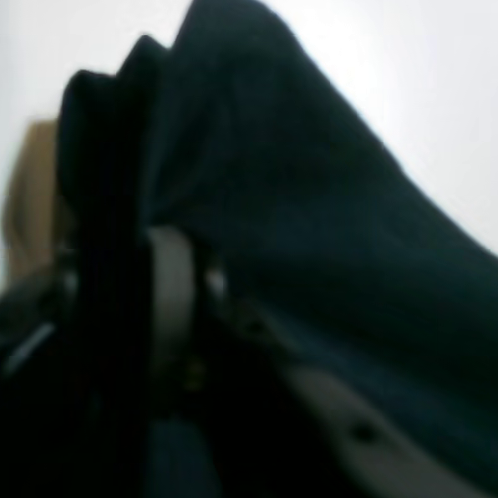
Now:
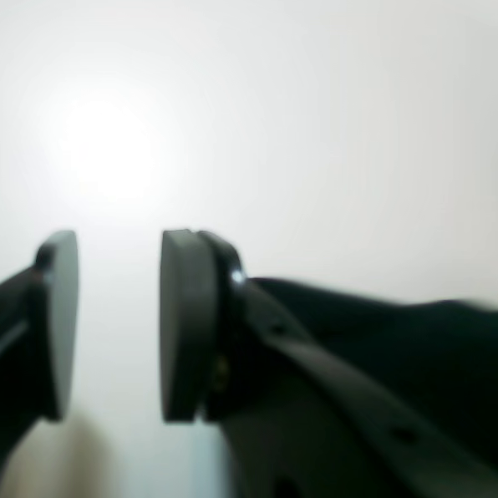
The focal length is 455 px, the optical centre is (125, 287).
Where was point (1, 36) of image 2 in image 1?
out of view
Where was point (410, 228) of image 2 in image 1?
out of view
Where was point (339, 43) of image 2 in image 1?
out of view
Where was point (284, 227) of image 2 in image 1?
out of view
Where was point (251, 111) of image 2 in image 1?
out of view
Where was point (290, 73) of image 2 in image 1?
out of view
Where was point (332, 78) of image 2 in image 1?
out of view
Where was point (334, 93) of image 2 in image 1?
out of view
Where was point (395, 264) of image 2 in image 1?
out of view
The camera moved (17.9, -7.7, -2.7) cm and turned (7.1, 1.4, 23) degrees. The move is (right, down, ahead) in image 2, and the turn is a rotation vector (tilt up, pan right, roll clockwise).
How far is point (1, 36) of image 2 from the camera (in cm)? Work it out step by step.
Match in image 1: out of view, so can't triangulate
Estimated depth ≈ 21.3 cm
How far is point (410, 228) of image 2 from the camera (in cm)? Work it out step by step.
Match in image 1: out of view, so can't triangulate
Estimated depth ≈ 22.2 cm
